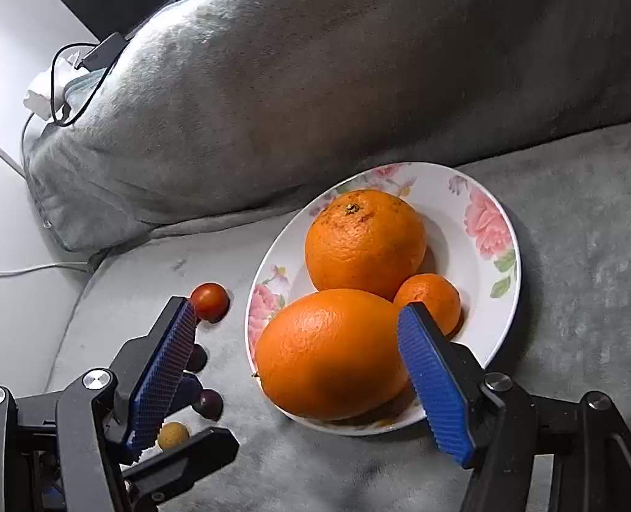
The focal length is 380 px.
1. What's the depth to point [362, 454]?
Looks like 190 mm.
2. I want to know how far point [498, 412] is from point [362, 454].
About 143 mm.
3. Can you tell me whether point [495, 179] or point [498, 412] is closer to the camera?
Should be point [498, 412].
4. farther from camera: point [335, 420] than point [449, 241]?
Nope.
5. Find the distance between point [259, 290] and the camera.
Close to 268 mm.
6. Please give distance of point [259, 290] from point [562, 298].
~198 mm
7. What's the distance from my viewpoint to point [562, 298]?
Depth: 172 mm.
